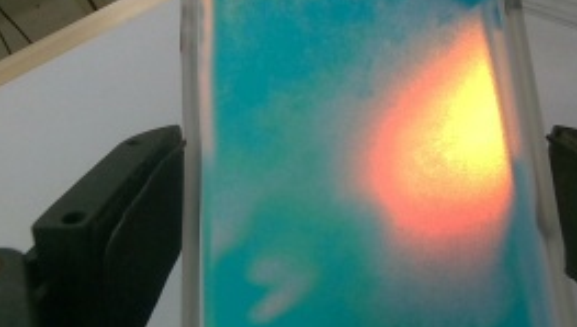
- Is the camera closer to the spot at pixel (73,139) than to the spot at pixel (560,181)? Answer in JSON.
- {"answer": false}
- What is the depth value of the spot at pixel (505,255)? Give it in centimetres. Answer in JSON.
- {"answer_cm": 8.5}
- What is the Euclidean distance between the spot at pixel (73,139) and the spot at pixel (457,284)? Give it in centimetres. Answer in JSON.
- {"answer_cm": 25.1}
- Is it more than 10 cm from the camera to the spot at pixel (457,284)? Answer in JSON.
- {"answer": false}
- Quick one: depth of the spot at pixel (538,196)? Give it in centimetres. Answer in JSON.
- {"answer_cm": 8.5}
